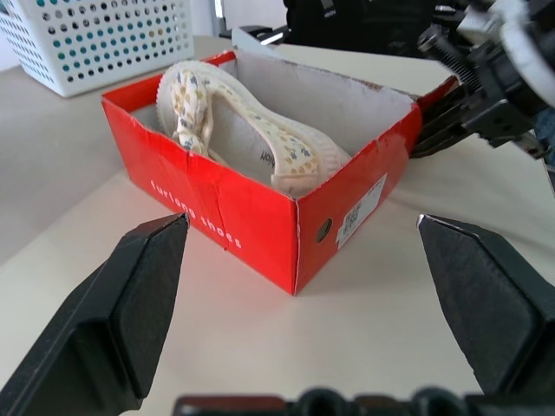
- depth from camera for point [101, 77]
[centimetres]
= 48
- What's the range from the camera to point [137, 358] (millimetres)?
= 68
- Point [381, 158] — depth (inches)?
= 9
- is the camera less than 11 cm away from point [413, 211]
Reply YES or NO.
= NO
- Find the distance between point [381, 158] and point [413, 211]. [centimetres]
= 7
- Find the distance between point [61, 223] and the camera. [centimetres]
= 28
